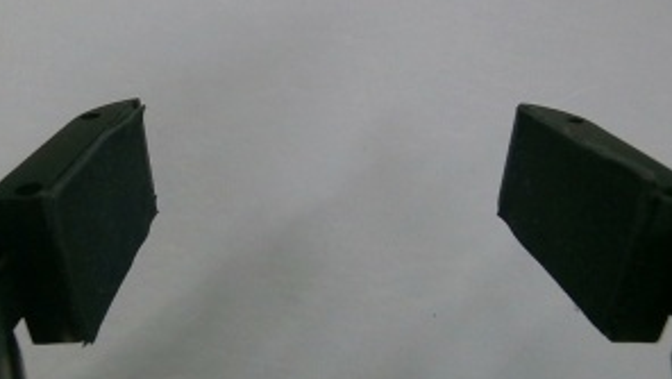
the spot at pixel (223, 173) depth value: 15.2 cm
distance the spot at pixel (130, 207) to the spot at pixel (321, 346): 6.6 cm
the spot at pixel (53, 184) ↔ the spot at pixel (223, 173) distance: 8.2 cm
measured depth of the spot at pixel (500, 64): 18.0 cm
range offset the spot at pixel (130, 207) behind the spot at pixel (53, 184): 2.4 cm
